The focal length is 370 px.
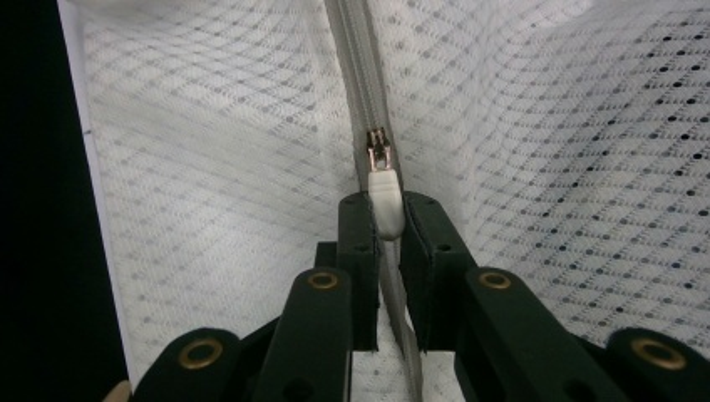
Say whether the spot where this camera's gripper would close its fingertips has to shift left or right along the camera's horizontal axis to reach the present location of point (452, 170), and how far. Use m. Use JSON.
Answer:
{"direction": "right", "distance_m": 0.027}

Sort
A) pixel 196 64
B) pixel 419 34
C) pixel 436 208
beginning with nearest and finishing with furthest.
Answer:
1. pixel 436 208
2. pixel 419 34
3. pixel 196 64

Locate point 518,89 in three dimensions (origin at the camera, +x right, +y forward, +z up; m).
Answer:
(0.065, 0.143, 0.044)

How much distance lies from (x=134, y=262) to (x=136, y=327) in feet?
0.069

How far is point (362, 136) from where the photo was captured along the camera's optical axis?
11.1 centimetres

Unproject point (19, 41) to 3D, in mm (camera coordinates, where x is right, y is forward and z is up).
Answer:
(-126, 137, 60)

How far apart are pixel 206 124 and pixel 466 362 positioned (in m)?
0.110

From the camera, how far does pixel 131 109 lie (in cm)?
12.9

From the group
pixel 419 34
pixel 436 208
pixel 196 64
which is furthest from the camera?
pixel 196 64

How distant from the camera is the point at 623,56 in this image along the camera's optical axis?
127 mm

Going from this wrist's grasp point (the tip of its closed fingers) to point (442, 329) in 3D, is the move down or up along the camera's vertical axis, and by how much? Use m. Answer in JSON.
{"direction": "down", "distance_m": 0.020}

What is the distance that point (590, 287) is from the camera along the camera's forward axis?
13.0cm

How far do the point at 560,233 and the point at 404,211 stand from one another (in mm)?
76

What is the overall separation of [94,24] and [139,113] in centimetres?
3.9

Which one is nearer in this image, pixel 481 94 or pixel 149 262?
pixel 149 262

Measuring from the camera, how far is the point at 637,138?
12.3 centimetres

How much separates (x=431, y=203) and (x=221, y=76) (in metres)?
0.088

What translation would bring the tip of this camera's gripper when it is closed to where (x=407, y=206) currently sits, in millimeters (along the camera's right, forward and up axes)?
(4, -22, 5)

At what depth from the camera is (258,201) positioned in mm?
130

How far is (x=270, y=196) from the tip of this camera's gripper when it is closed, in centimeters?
4.4

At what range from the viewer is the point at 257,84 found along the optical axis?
128 millimetres

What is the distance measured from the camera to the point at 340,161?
11.5 cm

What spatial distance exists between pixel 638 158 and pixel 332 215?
105 mm

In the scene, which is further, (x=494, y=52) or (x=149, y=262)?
(x=494, y=52)

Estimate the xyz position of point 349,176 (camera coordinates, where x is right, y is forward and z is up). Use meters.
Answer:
(-0.002, 0.117, 0.008)

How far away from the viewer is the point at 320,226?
126 millimetres
